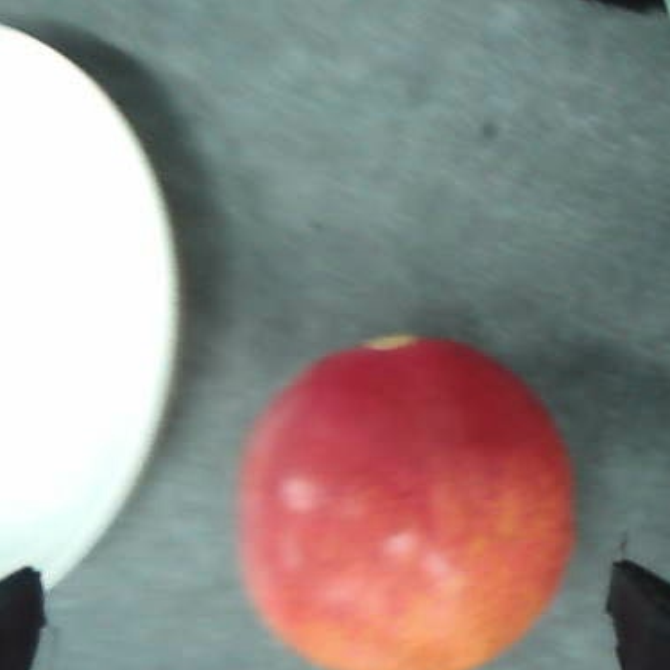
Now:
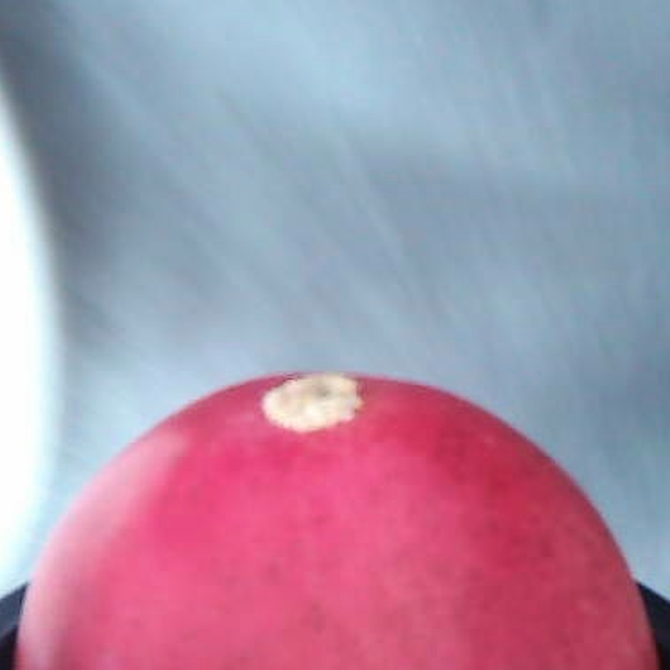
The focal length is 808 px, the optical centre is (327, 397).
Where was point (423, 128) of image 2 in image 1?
[390, 180]
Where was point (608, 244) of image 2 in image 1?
[521, 240]
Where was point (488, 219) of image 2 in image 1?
[439, 234]
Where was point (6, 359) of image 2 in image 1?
[111, 368]
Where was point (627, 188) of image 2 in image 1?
[529, 201]
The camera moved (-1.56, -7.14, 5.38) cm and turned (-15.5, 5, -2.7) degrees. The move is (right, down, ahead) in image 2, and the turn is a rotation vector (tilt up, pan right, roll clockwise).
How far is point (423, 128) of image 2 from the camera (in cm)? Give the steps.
Same point in image 1: (390, 180)
Lens distortion: small
Without the rotation = (390, 180) rotated by (15.5, -5, 2.7) degrees = (339, -76)
Disparity in y = -76 - 128 = -204 px
Pixels from centre = -76 - 397 = -473 px
Depth = (focal length · move down - pixels from centre · move ahead) / disparity = (808 · (-7.14) - (-473) · 5.38) / (-204) = (-5769.12 - (-2544.74)) / (-204) = -3224.38 / (-204) = 15.8 cm
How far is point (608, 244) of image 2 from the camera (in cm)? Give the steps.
Same point in image 1: (521, 240)
Lens distortion: small
Without the rotation = (521, 240) rotated by (15.5, -5, 2.7) degrees = (475, 8)
Disparity in y = 8 - 244 = -236 px
Pixels from centre = 8 - 397 = -389 px
Depth = (focal length · move down - pixels from centre · move ahead) / disparity = (808 · (-7.14) - (-389) · 5.38) / (-236) = (-5769.12 - (-2092.82)) / (-236) = -3676.3 / (-236) = 15.6 cm
